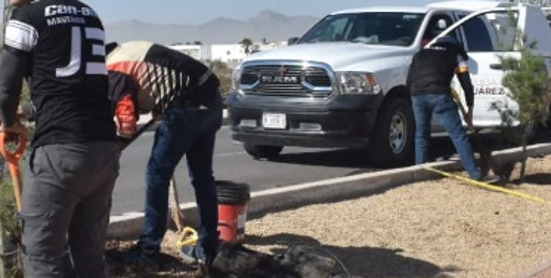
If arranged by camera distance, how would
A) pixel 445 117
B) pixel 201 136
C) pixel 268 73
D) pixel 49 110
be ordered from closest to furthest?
1. pixel 49 110
2. pixel 201 136
3. pixel 445 117
4. pixel 268 73

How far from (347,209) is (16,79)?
530 cm

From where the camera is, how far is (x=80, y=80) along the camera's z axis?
4.57 meters

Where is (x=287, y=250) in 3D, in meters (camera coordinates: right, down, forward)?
(0.08, 0.73, 7.05)

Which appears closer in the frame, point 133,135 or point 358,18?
point 133,135

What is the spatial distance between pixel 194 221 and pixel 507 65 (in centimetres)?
522

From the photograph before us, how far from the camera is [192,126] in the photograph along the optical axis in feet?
21.8

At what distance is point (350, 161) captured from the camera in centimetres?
1399

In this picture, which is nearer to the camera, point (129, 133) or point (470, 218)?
point (129, 133)

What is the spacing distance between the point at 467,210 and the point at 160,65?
14.3ft

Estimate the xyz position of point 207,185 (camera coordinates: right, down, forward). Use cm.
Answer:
(-44, 30, 690)

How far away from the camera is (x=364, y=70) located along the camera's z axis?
41.3 ft

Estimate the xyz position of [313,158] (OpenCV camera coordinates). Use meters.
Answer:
(0.51, 0.27, 14.47)

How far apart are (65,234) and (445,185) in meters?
7.04

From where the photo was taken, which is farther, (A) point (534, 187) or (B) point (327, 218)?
(A) point (534, 187)

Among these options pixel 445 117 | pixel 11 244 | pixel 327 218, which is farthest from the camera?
pixel 445 117

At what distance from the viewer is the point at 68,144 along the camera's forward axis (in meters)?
4.53

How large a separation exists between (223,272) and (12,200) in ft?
5.36

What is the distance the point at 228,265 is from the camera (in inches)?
260

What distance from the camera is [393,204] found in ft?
32.5

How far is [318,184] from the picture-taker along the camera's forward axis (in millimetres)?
9867

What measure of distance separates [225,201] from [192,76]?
1076mm

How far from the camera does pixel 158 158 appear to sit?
6.67 m
